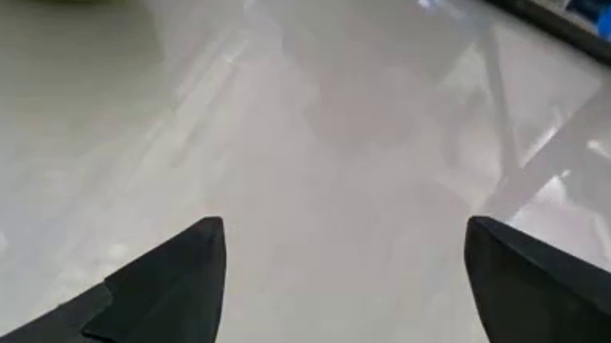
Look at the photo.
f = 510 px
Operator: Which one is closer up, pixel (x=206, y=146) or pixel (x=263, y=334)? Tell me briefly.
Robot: Pixel (x=263, y=334).
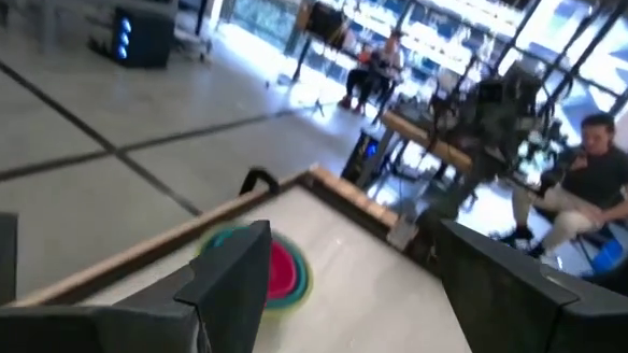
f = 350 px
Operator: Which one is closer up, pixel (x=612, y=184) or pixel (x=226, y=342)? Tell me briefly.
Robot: Pixel (x=226, y=342).
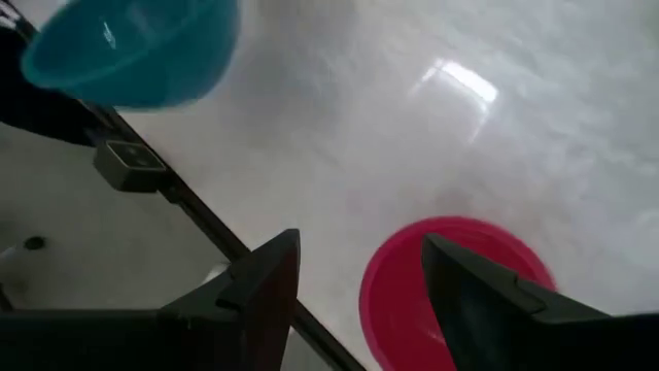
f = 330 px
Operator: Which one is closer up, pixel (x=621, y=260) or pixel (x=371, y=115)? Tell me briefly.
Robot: Pixel (x=621, y=260).
